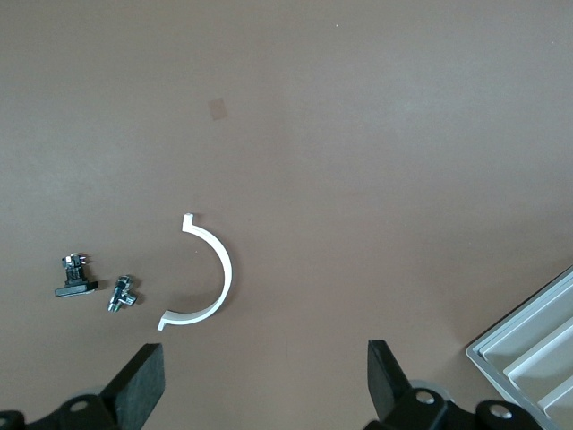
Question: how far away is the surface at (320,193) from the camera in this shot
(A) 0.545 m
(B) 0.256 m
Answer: A

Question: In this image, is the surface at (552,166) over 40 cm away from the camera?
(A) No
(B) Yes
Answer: B

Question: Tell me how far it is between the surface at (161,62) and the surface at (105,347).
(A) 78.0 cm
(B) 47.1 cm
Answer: B

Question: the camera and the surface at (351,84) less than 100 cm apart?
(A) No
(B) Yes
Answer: B

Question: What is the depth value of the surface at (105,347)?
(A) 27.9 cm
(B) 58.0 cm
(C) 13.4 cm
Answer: B

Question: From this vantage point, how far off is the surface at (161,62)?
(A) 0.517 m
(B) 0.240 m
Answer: A

